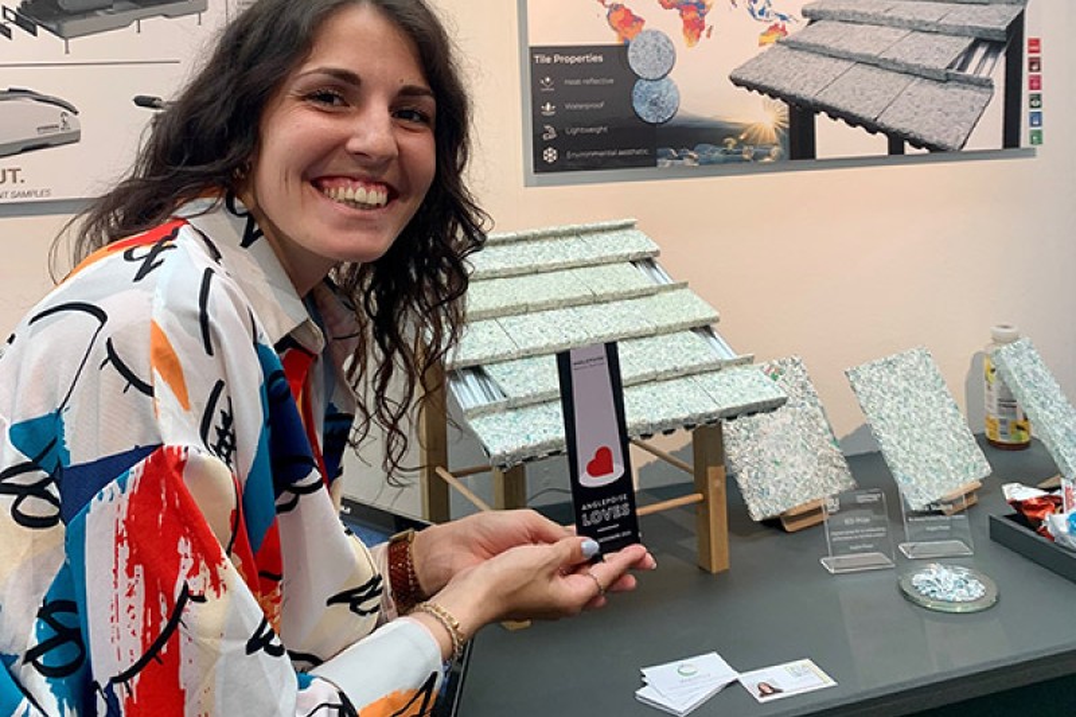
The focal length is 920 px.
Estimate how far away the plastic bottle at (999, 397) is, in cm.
194.8
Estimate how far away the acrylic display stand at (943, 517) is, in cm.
148.6
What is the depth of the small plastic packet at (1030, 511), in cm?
147.2
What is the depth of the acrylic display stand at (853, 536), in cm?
144.5
